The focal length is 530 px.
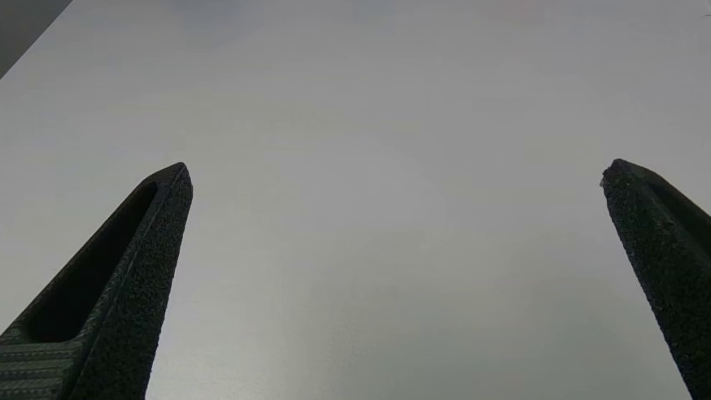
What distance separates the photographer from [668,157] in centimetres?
31.6

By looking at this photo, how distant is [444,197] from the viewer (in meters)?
0.299

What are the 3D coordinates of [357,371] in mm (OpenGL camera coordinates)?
(1, -74, -227)

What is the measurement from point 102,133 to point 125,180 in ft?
0.181

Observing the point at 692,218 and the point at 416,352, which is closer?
the point at 692,218

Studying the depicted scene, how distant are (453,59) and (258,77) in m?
0.147

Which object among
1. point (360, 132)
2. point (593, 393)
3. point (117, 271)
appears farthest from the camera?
point (360, 132)

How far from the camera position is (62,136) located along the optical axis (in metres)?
0.351

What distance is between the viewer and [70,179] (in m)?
0.323

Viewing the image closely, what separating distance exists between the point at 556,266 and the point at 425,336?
79mm

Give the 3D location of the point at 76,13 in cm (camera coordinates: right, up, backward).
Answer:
(-25.1, 16.8, -47.0)

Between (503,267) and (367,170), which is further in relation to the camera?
(367,170)

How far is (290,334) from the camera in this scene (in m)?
0.242

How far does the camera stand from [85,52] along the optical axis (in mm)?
424

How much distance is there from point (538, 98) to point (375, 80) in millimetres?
115

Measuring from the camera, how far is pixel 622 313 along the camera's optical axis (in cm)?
24.1

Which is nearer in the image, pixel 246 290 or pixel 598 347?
pixel 598 347

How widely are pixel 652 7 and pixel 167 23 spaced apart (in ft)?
1.365

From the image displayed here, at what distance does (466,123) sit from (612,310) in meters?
0.151

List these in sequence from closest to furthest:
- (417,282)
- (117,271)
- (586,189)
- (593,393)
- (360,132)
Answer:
(117,271) → (593,393) → (417,282) → (586,189) → (360,132)

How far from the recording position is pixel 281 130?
0.346 m

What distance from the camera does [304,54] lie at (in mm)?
409

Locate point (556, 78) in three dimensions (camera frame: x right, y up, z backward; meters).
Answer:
(0.146, 0.088, -0.375)
